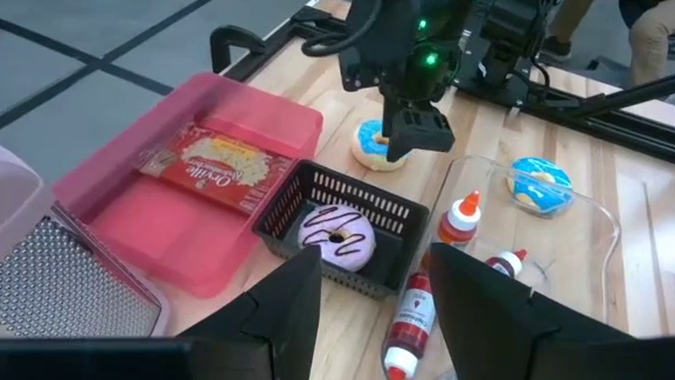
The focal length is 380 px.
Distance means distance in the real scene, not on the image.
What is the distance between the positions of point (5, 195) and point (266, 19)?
2.56 m

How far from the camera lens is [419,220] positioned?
411 mm

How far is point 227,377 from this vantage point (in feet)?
0.14

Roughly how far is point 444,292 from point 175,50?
2392 mm

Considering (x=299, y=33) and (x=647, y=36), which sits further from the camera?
(x=647, y=36)

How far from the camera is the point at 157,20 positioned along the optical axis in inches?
91.84

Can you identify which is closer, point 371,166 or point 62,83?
point 371,166

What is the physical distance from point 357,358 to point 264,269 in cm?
13.3

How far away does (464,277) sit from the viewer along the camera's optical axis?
82 millimetres

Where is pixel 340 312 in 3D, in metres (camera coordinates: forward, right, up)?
(0.384, 0.003, -0.125)

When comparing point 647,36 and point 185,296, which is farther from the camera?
point 647,36

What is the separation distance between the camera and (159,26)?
228.7 cm

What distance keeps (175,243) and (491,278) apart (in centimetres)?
39.5

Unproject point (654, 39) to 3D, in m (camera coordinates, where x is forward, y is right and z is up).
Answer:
(1.827, 1.572, 0.747)

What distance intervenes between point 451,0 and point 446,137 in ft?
0.39

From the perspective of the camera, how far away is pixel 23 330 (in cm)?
21.5

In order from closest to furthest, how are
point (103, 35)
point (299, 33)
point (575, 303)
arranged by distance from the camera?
point (575, 303), point (299, 33), point (103, 35)

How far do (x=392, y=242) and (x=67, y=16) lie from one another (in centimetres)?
268.3

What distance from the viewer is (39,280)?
8.37 inches

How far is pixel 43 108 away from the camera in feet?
5.75

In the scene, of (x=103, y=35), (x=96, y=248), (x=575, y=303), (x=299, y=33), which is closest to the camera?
(x=96, y=248)

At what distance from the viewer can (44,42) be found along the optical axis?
2.07 meters

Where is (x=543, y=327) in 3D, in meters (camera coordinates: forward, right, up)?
(0.059, 0.033, -0.022)
